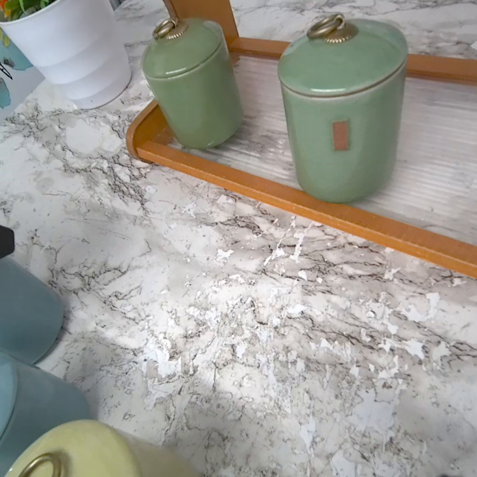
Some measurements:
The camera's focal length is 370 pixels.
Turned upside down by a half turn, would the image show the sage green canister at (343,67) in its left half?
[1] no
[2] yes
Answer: 2
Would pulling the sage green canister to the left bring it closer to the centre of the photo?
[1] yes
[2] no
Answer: 1
